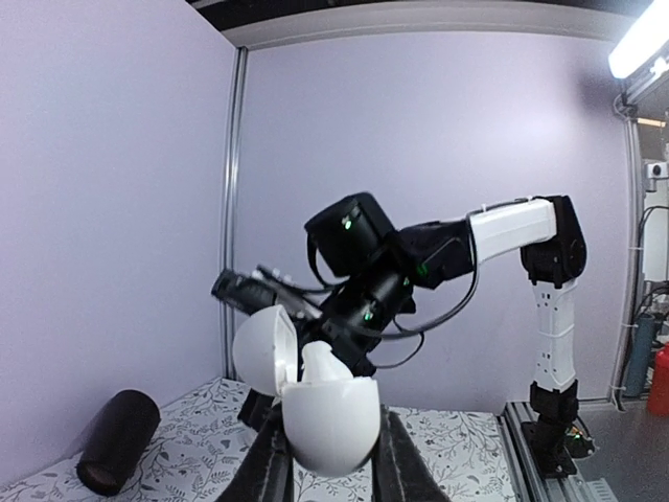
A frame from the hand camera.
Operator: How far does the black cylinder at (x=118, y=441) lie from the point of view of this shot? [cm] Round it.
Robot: 42 cm
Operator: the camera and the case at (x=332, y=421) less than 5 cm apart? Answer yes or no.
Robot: no
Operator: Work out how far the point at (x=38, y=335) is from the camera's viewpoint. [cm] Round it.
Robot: 41 cm
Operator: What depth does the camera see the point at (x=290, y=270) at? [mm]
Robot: 889 mm
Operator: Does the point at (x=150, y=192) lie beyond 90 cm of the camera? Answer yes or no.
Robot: no
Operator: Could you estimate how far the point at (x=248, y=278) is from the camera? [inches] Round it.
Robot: 11 in
